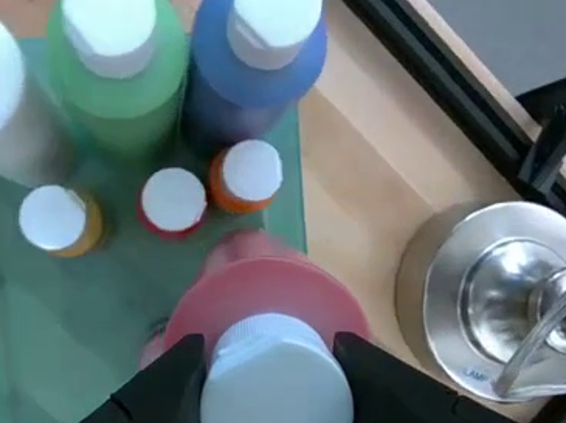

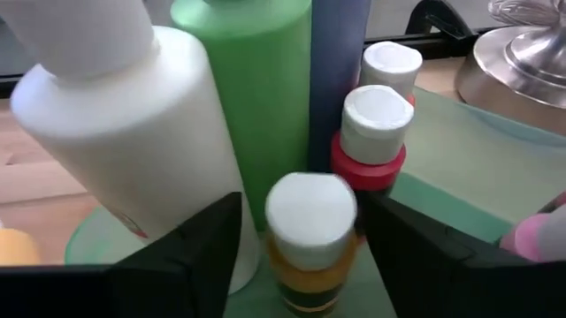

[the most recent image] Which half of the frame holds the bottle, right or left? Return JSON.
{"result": "left"}
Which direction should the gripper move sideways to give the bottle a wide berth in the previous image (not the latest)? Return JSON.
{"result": "right"}
